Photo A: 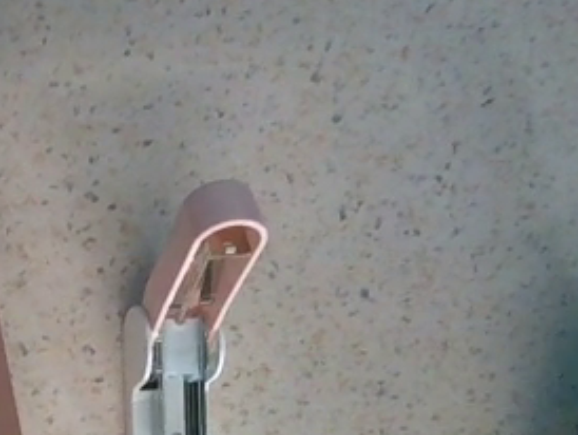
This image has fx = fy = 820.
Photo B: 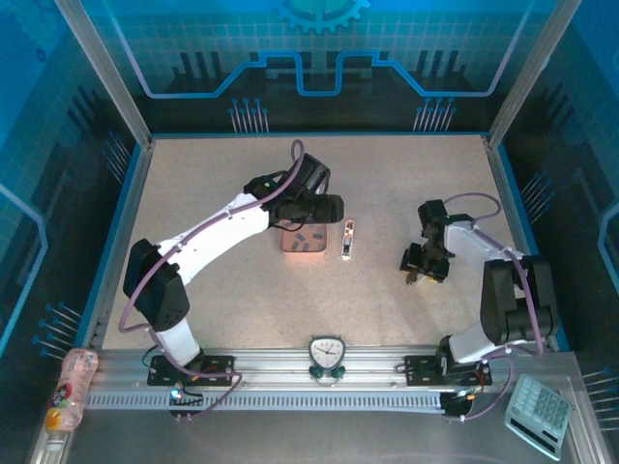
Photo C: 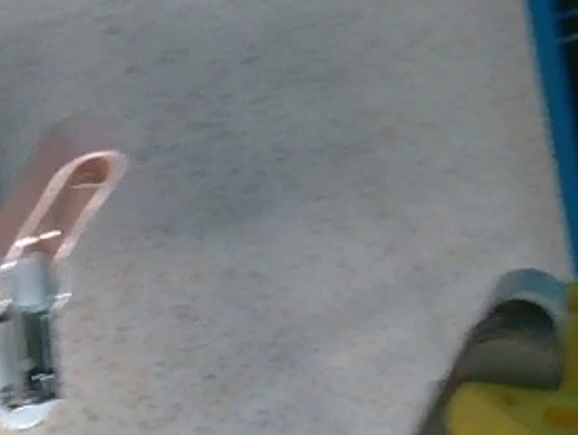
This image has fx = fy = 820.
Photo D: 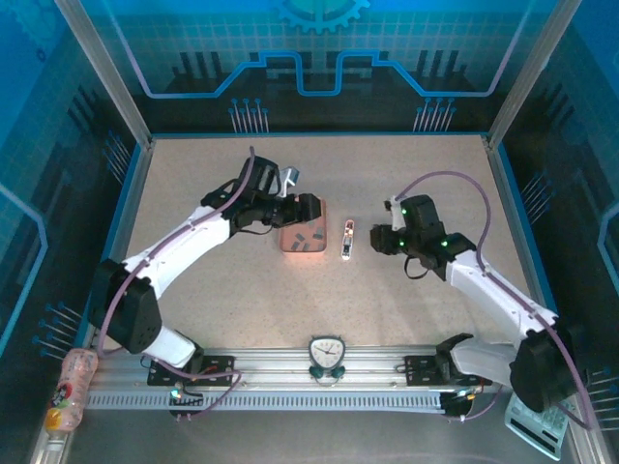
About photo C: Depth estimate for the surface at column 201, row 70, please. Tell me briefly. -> Approximately 0.378 m.
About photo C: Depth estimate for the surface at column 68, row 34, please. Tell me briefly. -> Maybe 0.324 m.
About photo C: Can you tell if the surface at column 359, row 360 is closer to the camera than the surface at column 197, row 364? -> No
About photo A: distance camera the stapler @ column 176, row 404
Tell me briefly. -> Approximately 0.260 m.
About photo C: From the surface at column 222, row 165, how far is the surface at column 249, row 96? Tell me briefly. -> Around 0.041 m, point to point.
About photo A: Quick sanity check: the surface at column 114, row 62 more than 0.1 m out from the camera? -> Yes
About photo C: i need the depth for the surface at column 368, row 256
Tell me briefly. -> 0.458 m, roughly.
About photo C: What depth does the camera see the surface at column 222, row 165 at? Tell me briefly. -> Approximately 0.381 m.
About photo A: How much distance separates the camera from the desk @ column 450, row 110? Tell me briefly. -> 0.352 m from the camera.
